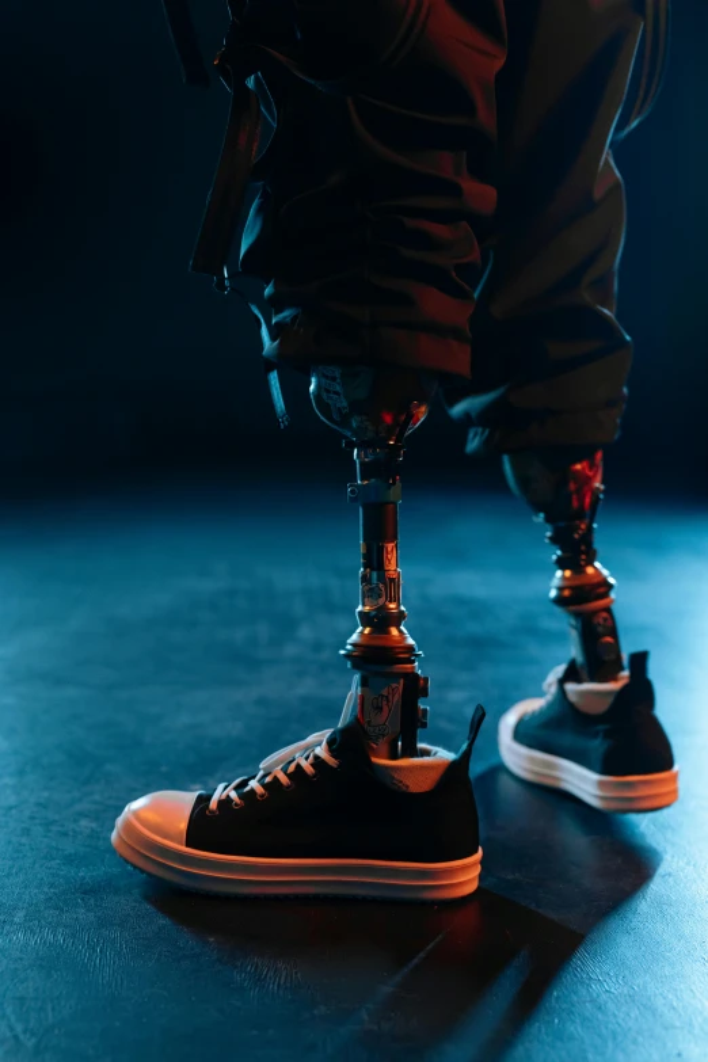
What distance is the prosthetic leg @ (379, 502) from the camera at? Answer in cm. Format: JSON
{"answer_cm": 111.1}

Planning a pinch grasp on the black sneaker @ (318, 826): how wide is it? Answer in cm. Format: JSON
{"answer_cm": 12.6}

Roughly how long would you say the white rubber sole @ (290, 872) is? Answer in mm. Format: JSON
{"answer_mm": 285}

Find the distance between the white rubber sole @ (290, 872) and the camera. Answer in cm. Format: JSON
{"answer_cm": 107.1}

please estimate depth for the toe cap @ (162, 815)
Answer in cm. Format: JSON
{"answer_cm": 109.8}

